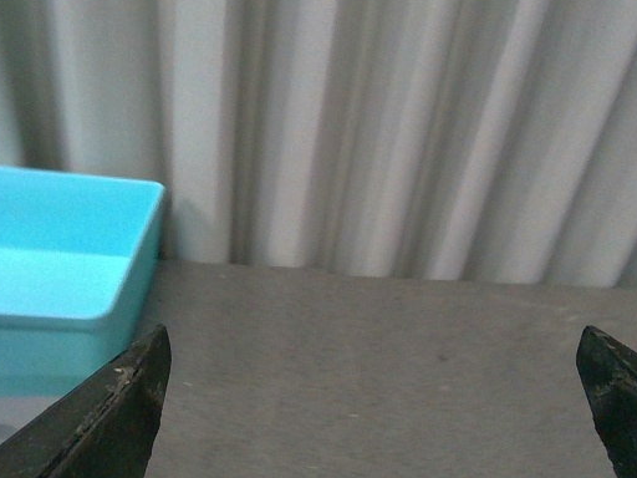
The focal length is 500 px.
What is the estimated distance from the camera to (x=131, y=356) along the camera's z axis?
0.284 feet

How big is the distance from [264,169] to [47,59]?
10.21 inches

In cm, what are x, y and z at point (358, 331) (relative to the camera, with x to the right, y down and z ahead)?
(4.4, 10.0, 53.9)

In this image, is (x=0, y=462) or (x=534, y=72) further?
(x=534, y=72)

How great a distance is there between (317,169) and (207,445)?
32.2cm

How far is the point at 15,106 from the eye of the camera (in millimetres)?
518

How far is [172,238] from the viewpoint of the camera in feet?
2.021

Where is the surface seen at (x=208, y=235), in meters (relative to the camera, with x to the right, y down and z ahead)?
(-0.134, -0.004, 0.606)

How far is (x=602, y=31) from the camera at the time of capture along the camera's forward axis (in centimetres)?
52.2

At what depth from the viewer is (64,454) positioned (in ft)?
0.219

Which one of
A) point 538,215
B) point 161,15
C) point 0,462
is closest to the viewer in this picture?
point 0,462

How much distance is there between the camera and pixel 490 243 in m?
0.680

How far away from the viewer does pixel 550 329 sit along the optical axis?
60.8 centimetres

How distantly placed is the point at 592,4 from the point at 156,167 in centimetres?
51.8

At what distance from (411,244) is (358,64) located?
0.252 metres

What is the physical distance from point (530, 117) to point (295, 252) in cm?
33.1

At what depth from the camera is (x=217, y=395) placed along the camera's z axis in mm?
433

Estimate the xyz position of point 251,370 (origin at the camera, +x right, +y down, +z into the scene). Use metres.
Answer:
(-0.062, 0.122, 0.465)

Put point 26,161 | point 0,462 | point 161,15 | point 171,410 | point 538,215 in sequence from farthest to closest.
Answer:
1. point 538,215
2. point 26,161
3. point 161,15
4. point 171,410
5. point 0,462

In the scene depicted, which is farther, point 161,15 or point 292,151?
point 292,151

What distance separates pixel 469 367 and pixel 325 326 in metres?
0.158

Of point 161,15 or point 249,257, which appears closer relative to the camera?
point 161,15

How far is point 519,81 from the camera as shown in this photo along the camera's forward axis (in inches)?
21.15
